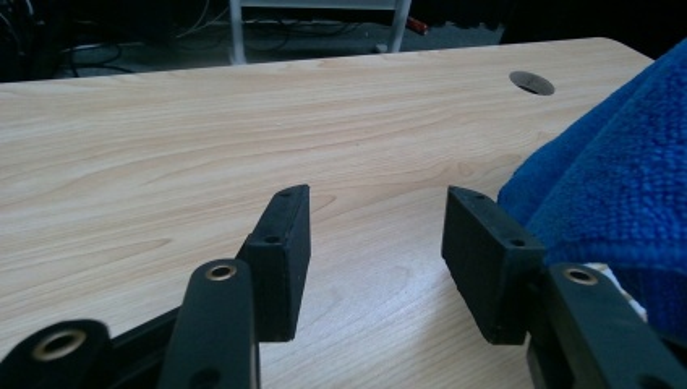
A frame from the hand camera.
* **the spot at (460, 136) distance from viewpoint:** 29.4 centimetres.
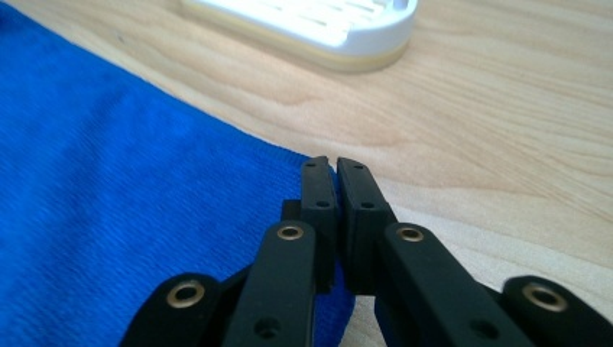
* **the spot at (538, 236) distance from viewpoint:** 11.9 centimetres.
